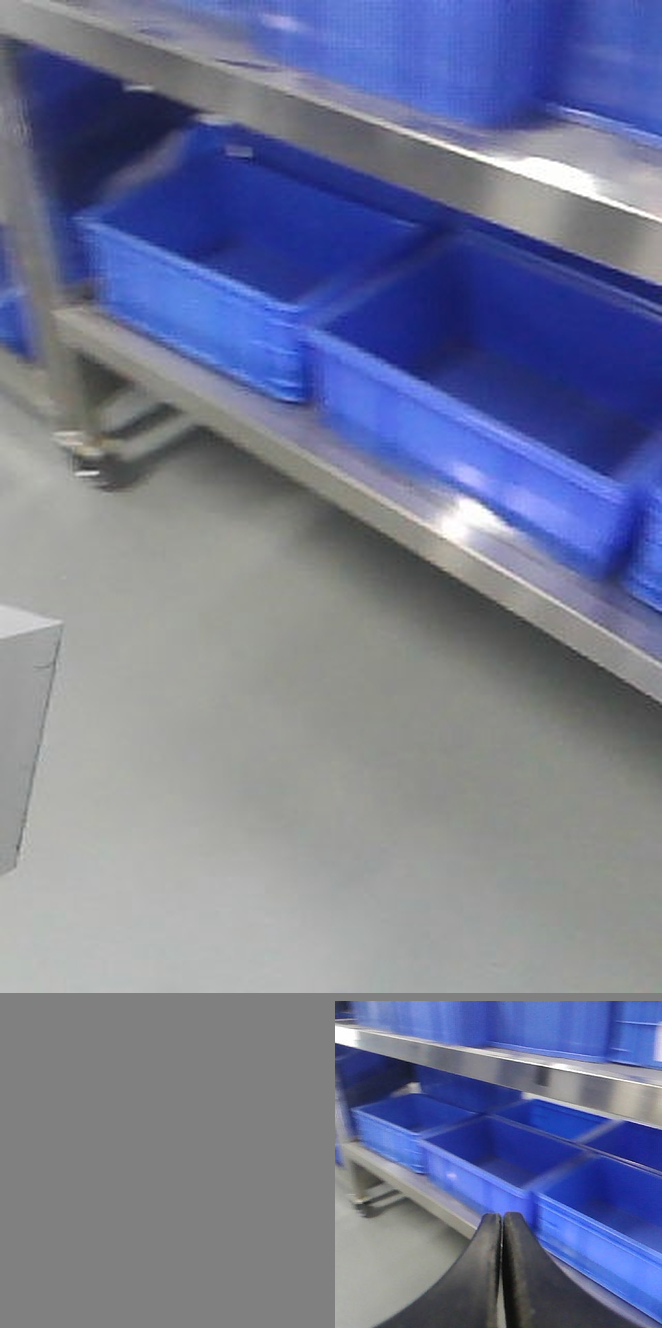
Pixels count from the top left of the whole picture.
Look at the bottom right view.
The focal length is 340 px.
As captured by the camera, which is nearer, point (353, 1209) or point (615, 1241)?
point (615, 1241)

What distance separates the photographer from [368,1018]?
1.120m

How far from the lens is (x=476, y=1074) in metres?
0.707

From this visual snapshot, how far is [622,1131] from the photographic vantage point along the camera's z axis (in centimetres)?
123.7

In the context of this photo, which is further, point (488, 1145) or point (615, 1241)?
point (488, 1145)

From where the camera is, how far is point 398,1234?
5.198 feet

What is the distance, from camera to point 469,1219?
101.2 centimetres

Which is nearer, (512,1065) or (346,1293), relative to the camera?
(512,1065)

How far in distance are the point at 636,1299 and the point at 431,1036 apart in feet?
2.592

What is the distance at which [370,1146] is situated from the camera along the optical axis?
1.396 metres

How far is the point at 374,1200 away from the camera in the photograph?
1692 mm

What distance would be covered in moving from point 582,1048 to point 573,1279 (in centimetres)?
52.4

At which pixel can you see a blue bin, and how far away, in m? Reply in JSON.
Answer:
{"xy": [488, 1154], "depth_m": 1.331}

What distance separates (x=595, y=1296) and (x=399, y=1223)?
3.709 ft

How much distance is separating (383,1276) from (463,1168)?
2.197 feet

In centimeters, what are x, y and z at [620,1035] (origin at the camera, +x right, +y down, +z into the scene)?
(23.6, -25.0, 64.8)

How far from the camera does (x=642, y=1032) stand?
61.8 cm

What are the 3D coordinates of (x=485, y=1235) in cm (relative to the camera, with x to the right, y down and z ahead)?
(-0.4, 2.1, 9.8)
